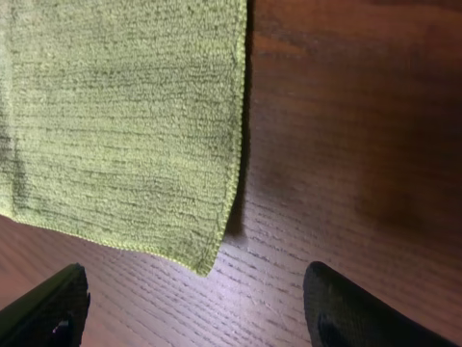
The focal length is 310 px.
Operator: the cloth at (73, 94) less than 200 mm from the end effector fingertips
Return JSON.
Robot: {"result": true}
